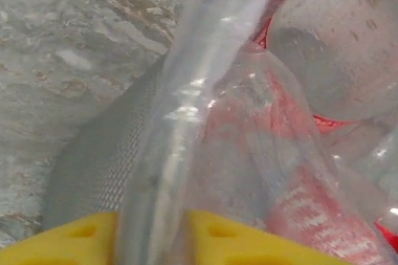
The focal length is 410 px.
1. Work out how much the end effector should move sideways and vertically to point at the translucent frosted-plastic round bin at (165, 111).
3 millimeters to the right and 34 millimeters up
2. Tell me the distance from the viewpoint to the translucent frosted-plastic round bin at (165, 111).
75 millimeters
